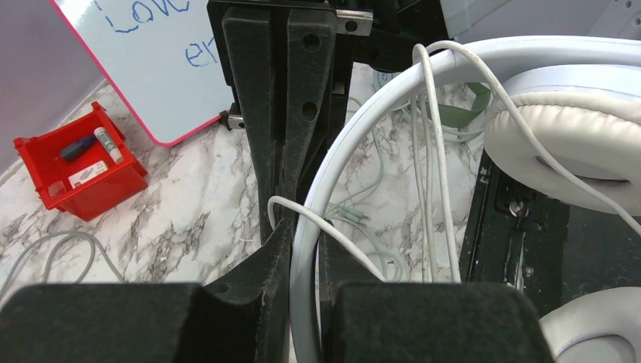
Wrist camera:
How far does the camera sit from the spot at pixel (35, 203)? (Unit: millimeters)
504 mm
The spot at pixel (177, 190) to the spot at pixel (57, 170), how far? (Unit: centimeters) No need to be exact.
19 cm
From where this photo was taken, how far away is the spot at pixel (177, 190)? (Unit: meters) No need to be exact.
0.52 m
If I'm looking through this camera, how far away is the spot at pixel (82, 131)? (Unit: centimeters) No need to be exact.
54 cm
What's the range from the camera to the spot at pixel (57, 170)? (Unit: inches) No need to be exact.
20 in
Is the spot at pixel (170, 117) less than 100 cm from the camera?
yes
